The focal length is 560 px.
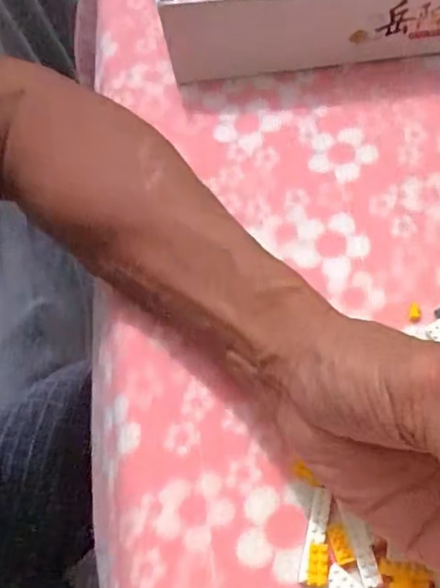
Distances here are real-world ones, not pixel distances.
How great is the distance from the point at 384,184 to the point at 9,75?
8.59 inches

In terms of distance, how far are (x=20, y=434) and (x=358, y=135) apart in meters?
0.354

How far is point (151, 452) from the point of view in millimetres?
272

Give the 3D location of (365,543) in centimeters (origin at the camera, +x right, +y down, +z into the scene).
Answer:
(6.2, 10.6, 22.9)

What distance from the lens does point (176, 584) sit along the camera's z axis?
0.239 metres

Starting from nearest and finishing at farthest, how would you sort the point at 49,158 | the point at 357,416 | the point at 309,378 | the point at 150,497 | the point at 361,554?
the point at 357,416 → the point at 309,378 → the point at 361,554 → the point at 150,497 → the point at 49,158

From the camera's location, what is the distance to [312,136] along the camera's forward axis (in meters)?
0.355

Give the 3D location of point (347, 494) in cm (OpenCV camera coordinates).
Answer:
(5.0, 7.7, 20.9)

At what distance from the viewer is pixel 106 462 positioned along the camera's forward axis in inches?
11.44

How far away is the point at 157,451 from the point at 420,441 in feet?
0.481

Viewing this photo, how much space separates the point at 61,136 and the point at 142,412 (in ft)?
0.479

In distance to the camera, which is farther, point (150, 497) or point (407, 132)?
point (407, 132)

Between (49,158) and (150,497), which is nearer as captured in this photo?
(150,497)

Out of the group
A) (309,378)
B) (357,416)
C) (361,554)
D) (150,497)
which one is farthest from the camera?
(150,497)

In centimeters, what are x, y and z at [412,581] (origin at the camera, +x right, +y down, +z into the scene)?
(8.1, 12.0, 22.1)

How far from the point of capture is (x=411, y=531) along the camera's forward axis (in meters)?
0.199

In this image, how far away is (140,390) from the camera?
0.953ft

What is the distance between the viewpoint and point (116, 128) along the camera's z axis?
302 millimetres

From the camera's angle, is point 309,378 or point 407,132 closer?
point 309,378

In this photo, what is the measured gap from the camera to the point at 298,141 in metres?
0.354

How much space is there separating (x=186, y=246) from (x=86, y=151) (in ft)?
0.260

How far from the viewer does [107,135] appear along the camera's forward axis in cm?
30.0

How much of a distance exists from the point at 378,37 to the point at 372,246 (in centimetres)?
15.7
